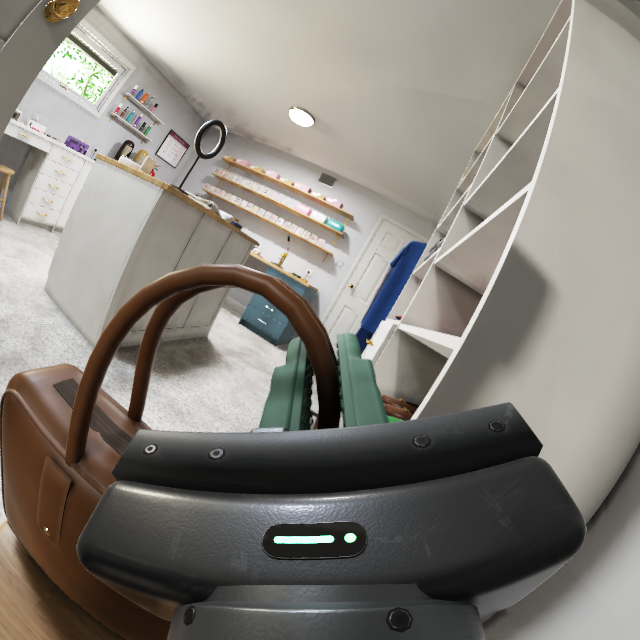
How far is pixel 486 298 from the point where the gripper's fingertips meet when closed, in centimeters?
24.1

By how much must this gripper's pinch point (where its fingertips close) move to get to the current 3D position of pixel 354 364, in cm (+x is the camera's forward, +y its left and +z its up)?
(-3.7, -1.2, -0.2)

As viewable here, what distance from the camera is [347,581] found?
3.6 centimetres

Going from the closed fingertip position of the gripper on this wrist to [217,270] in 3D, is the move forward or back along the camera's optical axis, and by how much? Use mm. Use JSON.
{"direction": "back", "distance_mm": 39}

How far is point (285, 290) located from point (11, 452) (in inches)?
8.47

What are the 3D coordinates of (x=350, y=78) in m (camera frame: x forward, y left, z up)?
(1.726, -0.224, 1.775)

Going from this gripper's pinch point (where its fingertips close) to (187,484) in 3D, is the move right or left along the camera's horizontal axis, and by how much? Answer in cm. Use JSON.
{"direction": "left", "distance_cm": 3.3}

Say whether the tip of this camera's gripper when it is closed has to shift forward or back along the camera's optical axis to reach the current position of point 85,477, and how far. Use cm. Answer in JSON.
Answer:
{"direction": "back", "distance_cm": 4.9}

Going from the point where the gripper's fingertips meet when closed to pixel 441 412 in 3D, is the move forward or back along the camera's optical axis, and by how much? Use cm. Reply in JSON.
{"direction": "forward", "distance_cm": 15.5}

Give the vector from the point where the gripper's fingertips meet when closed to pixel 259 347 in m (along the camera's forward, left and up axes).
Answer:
(2.789, 0.601, -0.255)

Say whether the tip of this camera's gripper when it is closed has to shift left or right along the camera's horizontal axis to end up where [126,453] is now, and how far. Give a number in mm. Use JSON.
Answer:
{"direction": "left", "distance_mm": 56}

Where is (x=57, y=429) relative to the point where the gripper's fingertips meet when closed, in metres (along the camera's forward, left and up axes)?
(-0.040, 0.157, -0.048)

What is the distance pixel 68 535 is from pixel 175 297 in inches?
6.60

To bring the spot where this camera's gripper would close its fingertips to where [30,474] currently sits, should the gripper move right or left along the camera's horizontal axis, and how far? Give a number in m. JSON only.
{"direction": "left", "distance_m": 0.182}

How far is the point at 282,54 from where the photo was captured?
1712 millimetres

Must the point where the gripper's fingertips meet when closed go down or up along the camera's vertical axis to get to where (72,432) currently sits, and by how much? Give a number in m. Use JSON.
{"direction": "down", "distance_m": 0.042}

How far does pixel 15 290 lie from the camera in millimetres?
1067

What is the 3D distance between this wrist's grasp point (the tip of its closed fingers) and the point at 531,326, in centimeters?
28.4

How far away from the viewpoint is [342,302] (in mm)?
3784
